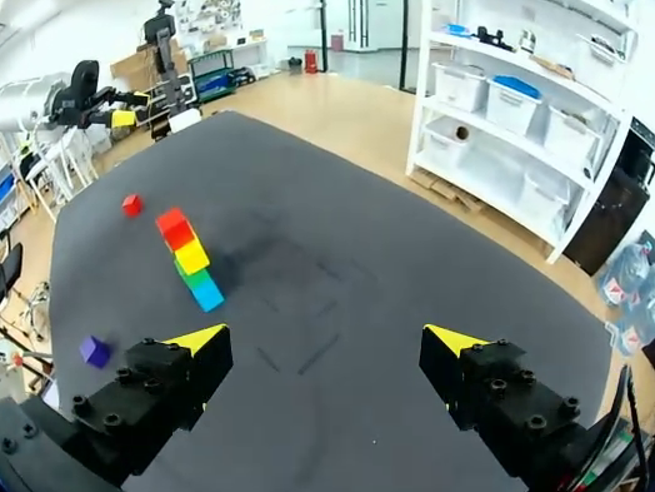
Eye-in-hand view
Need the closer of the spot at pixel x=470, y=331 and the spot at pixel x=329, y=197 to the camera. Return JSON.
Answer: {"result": "spot at pixel x=470, y=331"}
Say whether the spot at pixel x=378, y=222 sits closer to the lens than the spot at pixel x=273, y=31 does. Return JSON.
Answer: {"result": true}
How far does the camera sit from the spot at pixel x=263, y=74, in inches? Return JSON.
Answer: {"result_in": 137.5}
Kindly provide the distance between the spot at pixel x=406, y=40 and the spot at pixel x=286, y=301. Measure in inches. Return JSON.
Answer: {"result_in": 131.9}
